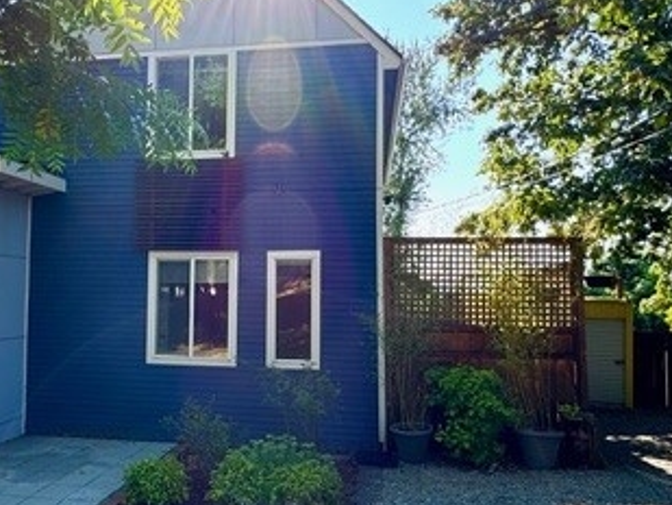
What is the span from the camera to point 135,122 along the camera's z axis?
2.17 m

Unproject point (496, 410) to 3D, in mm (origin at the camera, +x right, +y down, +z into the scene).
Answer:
(1831, 1846, 7281)

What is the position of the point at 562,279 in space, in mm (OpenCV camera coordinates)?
(2861, 366, 8215)

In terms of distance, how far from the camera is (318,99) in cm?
821

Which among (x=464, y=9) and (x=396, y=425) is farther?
(x=464, y=9)

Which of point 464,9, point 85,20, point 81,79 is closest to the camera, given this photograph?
point 85,20

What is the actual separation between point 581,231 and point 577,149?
1.68 metres

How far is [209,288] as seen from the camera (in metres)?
8.14

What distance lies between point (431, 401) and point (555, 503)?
1.95 m

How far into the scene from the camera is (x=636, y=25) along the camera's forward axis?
8.23m

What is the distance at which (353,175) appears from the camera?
26.5 ft

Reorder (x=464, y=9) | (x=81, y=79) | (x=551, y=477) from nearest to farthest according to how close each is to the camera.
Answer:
(x=81, y=79)
(x=551, y=477)
(x=464, y=9)

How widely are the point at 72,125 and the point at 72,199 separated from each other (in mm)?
7116

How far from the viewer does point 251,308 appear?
7987mm

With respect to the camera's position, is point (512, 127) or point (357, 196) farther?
point (512, 127)

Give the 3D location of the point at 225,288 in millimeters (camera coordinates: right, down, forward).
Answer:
(-1525, 491, 8114)

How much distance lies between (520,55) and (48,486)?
10766mm

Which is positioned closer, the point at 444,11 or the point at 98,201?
the point at 98,201

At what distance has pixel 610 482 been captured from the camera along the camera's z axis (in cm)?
701

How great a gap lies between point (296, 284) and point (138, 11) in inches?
259

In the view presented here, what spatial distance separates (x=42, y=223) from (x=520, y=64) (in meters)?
9.18

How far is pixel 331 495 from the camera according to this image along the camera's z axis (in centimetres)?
527

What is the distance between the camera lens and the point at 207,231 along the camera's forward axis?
8117 mm
